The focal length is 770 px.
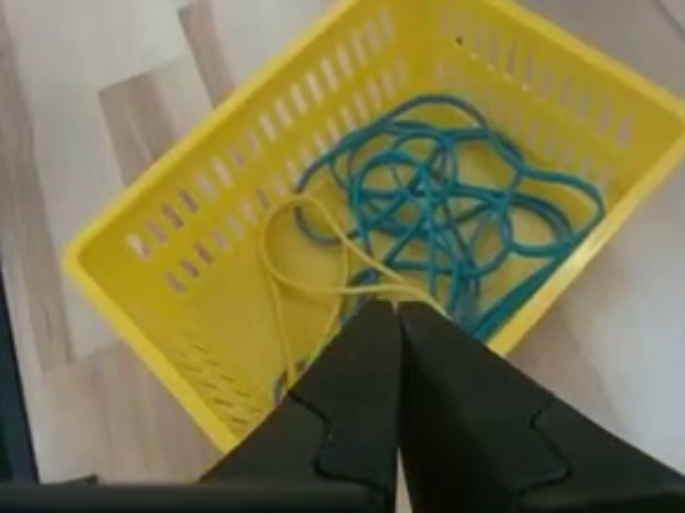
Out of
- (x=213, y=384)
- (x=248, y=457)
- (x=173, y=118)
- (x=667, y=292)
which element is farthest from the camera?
(x=173, y=118)

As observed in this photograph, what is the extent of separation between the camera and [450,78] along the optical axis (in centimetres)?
27.5

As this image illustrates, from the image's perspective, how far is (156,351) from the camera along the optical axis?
8.03 inches

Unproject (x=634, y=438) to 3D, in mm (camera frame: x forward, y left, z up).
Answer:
(234, -87, -54)

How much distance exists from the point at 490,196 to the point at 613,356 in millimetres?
65

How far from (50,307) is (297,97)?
0.12m

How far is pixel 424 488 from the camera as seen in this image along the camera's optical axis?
8.8 centimetres

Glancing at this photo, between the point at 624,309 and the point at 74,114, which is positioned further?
the point at 74,114

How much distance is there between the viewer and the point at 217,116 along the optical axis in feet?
0.76

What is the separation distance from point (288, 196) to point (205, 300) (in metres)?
0.05

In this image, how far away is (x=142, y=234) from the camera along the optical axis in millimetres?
235

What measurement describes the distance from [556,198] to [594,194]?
0.067ft

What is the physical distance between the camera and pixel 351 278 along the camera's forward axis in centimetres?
26.3

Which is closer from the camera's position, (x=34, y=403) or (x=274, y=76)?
(x=274, y=76)

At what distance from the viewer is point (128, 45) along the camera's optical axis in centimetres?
32.4

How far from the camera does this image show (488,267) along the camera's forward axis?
254 mm

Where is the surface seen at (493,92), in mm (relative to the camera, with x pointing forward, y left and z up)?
(263, -52, 57)

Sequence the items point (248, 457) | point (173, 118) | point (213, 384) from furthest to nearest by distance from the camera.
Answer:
point (173, 118)
point (213, 384)
point (248, 457)

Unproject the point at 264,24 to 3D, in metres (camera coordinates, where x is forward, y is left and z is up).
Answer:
(0.318, 0.033, 0.099)

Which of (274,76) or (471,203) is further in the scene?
(471,203)

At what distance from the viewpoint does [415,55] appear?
27.3cm

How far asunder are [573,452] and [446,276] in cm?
19.3

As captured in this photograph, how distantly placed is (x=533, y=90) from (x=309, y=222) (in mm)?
88
